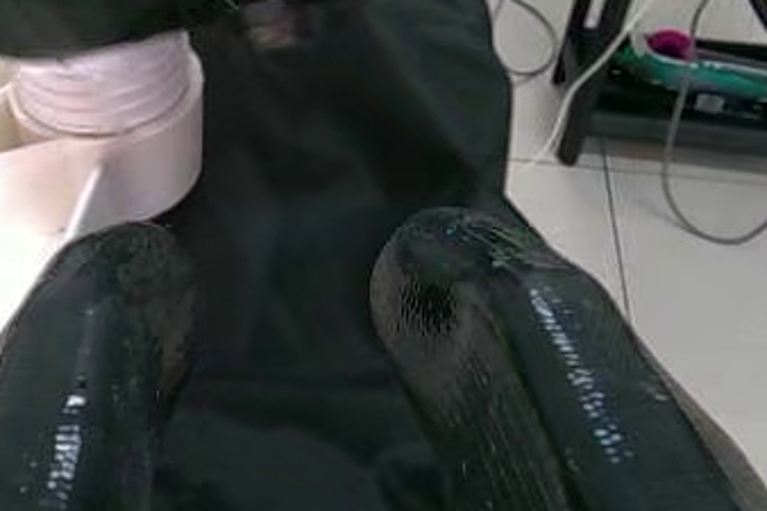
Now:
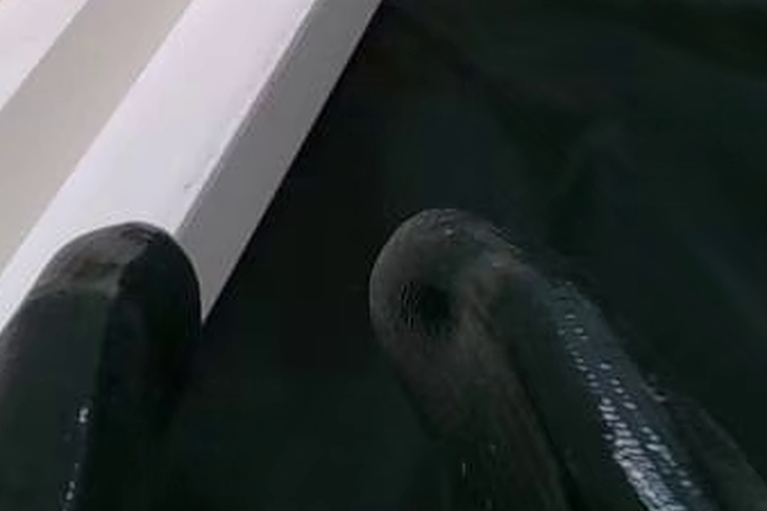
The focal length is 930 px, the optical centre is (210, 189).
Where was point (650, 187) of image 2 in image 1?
out of view
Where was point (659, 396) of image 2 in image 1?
on the gripper
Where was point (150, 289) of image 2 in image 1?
on the gripper
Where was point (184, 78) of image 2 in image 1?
out of view
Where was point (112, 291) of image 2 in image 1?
on the gripper
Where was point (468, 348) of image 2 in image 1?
on the gripper
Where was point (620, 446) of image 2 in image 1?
on the gripper
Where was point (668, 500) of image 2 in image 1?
on the gripper
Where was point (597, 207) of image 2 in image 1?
out of view
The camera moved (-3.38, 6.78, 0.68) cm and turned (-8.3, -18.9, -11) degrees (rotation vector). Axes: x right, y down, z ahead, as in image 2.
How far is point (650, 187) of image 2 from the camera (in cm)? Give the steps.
In image 1: out of view, so can't triangulate
Depth ≈ 19.2 cm
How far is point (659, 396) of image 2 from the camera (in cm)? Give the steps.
In image 1: it moves with the camera, so can't triangulate
Depth ≈ 6.3 cm
